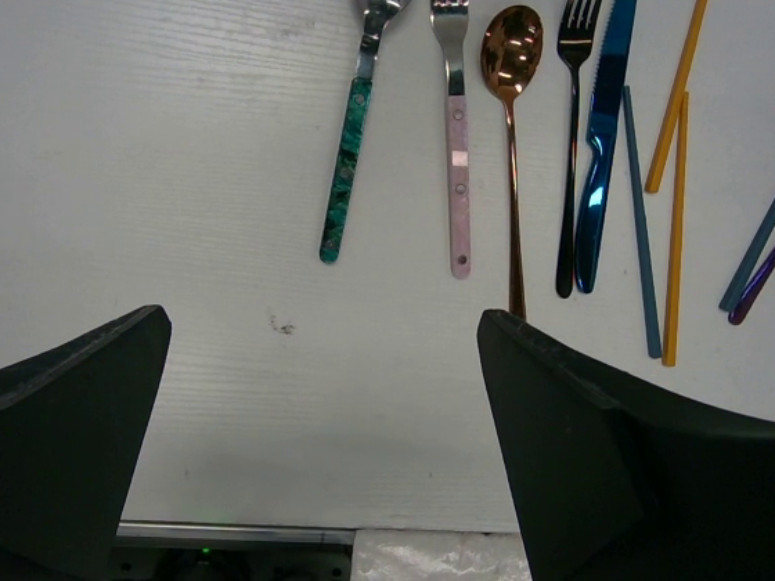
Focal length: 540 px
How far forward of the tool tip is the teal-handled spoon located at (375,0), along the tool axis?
Around 9.4 in to go.
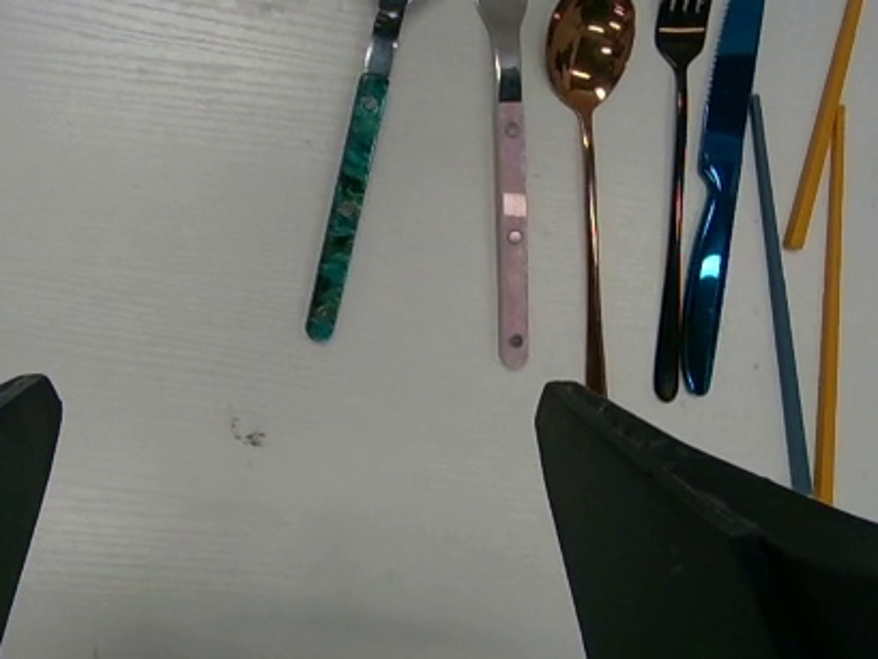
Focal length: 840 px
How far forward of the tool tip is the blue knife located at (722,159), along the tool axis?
Around 8.2 in to go.
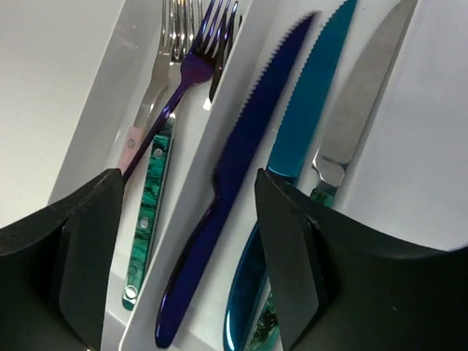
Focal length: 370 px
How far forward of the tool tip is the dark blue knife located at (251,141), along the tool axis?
Around 2.2 in to go.
